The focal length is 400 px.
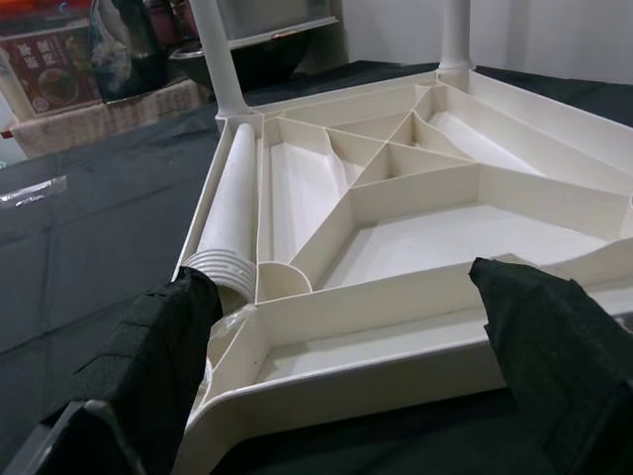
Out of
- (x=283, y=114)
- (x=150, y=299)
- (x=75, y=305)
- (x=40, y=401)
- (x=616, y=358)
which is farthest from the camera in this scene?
(x=283, y=114)

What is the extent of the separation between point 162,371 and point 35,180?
2.275 feet

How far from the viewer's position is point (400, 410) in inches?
6.28

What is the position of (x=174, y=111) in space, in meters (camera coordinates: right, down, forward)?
(-0.427, -0.368, 1.175)

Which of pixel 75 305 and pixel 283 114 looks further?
pixel 283 114

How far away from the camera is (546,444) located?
74mm

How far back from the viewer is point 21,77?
1022 mm

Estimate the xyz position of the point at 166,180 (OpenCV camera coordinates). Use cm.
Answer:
(-19.4, -7.1, 50.7)

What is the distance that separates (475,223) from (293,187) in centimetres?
17.9

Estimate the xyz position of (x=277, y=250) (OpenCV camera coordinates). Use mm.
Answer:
(-31, 10, 290)

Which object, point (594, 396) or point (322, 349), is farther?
point (322, 349)

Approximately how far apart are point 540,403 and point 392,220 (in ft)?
0.73

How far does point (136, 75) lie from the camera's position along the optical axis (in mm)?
1117

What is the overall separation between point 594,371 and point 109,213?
48.1cm

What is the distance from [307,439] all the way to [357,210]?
0.17 metres

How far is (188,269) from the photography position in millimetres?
100

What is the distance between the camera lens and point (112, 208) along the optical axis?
46.4 cm

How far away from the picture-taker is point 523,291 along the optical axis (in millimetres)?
81

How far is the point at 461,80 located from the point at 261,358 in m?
0.51

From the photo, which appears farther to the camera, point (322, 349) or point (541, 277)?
point (322, 349)

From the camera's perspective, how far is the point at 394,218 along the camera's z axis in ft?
0.98

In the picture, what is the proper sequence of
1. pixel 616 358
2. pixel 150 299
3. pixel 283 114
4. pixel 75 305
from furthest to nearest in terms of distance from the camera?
pixel 283 114 > pixel 75 305 > pixel 150 299 > pixel 616 358

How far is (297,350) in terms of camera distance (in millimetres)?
192
